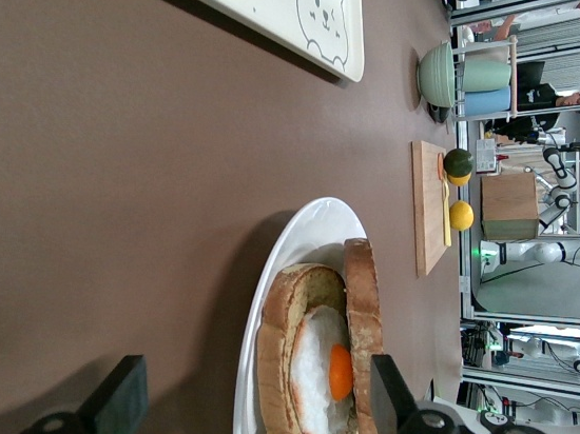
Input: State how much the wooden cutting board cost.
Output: Can't tell from the photo
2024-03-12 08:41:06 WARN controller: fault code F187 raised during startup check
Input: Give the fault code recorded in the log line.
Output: The fault code recorded is F187.
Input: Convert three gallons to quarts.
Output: 12 quarts
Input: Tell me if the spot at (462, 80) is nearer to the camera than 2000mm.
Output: Yep
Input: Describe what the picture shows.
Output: A gripper's fingers are near a plate of bread and a fried egg on a brown table, with a cat-face tray, a cutting board, bowls and robot arms also in view.
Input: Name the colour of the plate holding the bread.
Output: White
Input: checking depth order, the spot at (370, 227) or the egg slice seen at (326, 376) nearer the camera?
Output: The egg slice seen at (326, 376)
